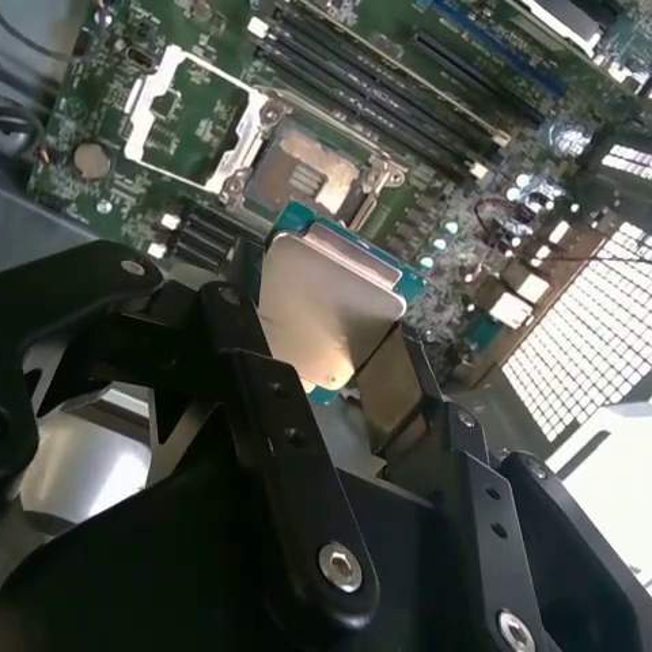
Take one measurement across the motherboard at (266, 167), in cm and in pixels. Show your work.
Actual span ~ 32.8 cm
Edges: (35, 167), (580, 167)
Span in the image = 580 - 35 = 545 px
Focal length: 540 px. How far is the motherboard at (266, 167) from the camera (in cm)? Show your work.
Depth = focal length * actual span / span in the image = 540 * 32.8 / 545 = 32.5 cm
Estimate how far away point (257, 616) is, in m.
0.06
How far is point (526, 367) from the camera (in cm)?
32.1
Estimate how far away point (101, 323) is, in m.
0.10
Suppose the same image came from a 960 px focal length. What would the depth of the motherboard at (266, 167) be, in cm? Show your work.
Depth = focal length * actual span / span in the image = 960 * 32.8 / 545 = 57.8 cm
